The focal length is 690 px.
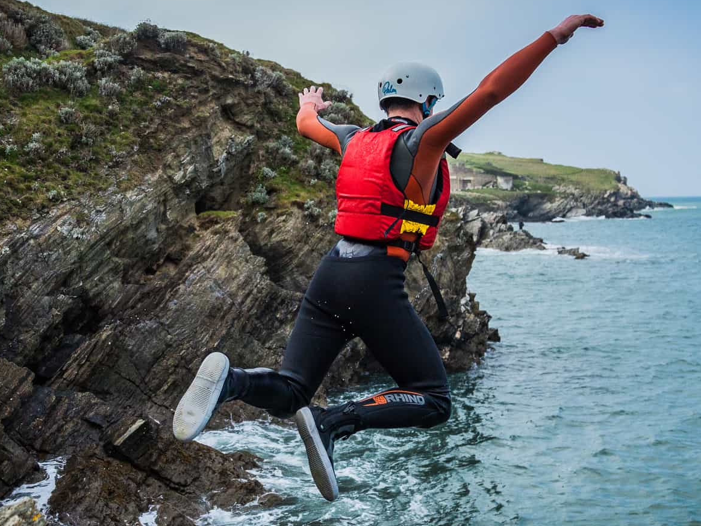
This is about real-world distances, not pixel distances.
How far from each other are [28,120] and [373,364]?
15282mm

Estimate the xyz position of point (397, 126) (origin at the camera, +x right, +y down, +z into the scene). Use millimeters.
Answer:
(400, -1189, 6153)

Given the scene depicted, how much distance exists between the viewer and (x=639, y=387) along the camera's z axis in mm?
27730

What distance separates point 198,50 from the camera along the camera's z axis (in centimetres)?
2593

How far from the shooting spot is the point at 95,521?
13.2m

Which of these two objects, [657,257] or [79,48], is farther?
[657,257]

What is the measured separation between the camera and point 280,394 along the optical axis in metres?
5.82

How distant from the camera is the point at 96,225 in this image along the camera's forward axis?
59.1ft

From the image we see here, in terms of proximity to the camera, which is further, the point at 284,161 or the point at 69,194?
the point at 284,161

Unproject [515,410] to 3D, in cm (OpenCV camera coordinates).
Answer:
(578, 520, 2439)

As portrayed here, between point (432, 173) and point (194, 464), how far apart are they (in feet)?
39.4

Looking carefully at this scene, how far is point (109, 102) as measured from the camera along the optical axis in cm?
2230

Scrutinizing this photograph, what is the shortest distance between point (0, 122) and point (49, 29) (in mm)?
8395

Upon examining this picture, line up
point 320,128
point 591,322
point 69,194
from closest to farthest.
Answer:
1. point 320,128
2. point 69,194
3. point 591,322

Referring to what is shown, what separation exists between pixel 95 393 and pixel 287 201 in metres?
10.2

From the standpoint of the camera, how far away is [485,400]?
25487mm

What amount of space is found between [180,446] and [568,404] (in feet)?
49.8

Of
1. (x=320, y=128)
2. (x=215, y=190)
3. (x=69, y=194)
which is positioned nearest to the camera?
(x=320, y=128)

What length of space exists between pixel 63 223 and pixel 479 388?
16.7m

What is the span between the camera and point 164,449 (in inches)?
612

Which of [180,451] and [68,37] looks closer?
[180,451]

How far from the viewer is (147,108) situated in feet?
74.0

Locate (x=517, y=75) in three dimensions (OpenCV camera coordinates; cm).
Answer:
(117, -132, 503)
